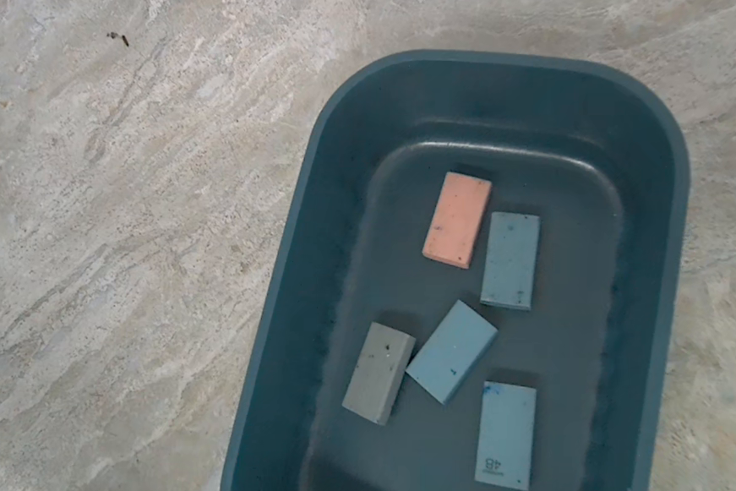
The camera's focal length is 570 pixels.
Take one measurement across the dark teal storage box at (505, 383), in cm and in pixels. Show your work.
True span: about 16.4 cm
Endpoints: (254, 344), (658, 408)
Span in the image = sqrt((658 - 254)^2 + (408 - 344)^2) = 409 px
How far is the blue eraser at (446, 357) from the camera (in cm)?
26.9
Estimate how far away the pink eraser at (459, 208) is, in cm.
28.8
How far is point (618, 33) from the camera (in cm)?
31.4
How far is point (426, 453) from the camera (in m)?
0.29
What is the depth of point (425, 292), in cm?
30.5
